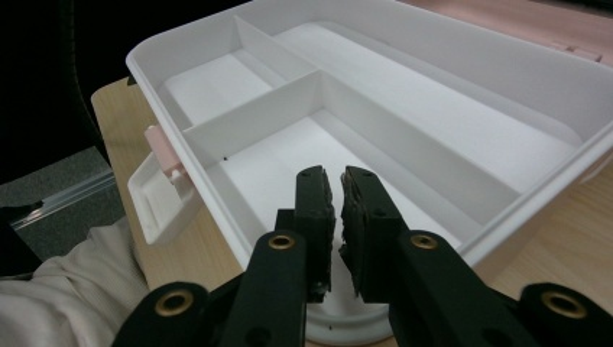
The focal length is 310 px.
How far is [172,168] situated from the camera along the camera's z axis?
12.3 centimetres

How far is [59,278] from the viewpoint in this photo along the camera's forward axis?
29.7 centimetres

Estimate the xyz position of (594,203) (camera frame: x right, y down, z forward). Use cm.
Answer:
(21.0, 2.1, 22.6)

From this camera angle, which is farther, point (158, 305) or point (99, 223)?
point (99, 223)

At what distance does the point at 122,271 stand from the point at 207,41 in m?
0.24

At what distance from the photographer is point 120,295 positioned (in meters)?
0.29

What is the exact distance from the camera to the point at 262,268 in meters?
0.06

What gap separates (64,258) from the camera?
0.33 m

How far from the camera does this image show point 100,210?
113.0 centimetres

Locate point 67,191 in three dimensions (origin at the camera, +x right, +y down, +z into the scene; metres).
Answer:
(-0.928, 0.067, 1.214)

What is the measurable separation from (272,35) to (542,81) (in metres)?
0.18

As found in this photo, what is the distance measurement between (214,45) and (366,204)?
191mm

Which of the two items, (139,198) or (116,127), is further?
(116,127)

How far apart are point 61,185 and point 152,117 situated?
1.18m

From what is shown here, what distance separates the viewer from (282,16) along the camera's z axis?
236 mm

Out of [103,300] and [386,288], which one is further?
[103,300]

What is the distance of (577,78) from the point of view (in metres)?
0.14

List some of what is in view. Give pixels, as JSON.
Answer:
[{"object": "latch", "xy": [162, 174]}]
